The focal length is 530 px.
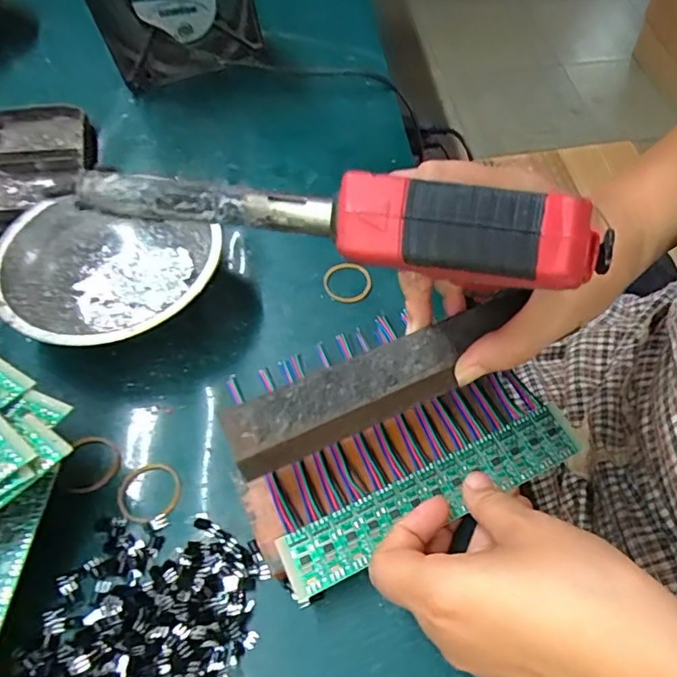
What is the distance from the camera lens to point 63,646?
0.836 ft

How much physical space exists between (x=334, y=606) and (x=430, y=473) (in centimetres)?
8.1

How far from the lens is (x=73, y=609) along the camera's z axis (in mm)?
267

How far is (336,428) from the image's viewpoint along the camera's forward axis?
244mm

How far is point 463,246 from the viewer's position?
0.17 meters

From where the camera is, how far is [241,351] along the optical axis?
0.35 meters

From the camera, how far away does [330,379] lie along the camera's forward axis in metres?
0.26

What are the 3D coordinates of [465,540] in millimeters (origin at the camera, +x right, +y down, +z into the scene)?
(65, 103, 250)

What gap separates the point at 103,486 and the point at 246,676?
0.13m

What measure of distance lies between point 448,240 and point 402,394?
0.10 meters

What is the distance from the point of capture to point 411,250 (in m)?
0.17

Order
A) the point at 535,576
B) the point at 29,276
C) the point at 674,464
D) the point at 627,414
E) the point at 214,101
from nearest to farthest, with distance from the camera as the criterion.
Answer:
1. the point at 535,576
2. the point at 674,464
3. the point at 627,414
4. the point at 29,276
5. the point at 214,101

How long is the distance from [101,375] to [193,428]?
0.07 metres

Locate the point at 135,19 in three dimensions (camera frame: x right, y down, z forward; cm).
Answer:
(-14.9, -24.2, 47.3)

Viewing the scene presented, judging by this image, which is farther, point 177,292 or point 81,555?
point 177,292

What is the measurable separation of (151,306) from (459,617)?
0.28 m

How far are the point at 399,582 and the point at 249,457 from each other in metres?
0.08

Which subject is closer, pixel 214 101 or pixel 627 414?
pixel 627 414

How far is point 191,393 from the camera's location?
0.33 metres

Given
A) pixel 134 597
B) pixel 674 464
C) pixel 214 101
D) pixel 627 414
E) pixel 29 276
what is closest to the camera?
pixel 674 464

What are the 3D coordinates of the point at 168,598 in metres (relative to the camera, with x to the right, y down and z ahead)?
(-0.080, 0.127, 0.260)

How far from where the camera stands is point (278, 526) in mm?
263
